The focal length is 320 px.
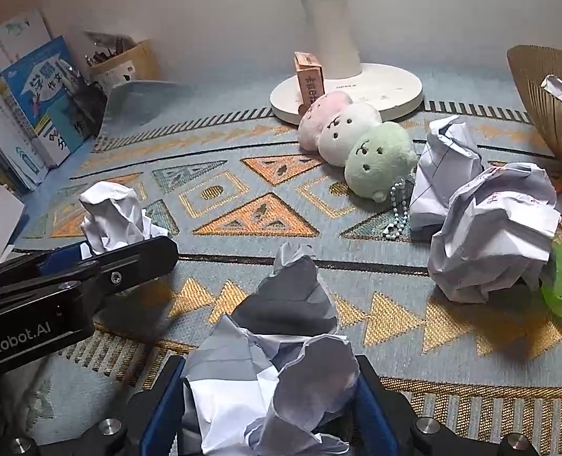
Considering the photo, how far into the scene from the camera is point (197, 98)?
443mm

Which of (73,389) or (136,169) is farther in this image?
(136,169)

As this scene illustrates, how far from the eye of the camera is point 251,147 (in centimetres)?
28.4

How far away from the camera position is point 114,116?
1.350 ft

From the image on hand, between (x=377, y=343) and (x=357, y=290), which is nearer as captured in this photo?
(x=377, y=343)

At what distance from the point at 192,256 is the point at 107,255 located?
0.258ft

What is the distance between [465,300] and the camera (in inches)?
5.11

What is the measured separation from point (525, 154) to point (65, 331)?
1.004ft

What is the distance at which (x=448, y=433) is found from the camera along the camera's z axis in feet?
0.204

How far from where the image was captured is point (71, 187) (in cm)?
35.7

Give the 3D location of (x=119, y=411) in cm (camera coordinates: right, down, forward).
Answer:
(-8.3, 9.1, 13.1)

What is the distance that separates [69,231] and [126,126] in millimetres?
214

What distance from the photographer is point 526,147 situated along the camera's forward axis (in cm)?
20.7

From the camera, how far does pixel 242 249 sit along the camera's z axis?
19.3 cm

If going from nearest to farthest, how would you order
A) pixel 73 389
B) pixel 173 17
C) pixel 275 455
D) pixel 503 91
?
pixel 275 455
pixel 73 389
pixel 503 91
pixel 173 17

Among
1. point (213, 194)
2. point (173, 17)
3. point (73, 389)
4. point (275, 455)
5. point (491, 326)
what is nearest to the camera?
point (275, 455)

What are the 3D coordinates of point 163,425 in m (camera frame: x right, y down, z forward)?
(-0.034, 0.055, 0.075)

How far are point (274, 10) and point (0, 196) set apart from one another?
0.467 m

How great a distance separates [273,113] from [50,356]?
30.2 centimetres

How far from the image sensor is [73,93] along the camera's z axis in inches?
16.32

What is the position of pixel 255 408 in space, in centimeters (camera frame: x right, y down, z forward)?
(-0.7, 5.2, 8.3)

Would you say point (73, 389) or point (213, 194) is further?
point (213, 194)

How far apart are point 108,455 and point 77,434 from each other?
113 mm
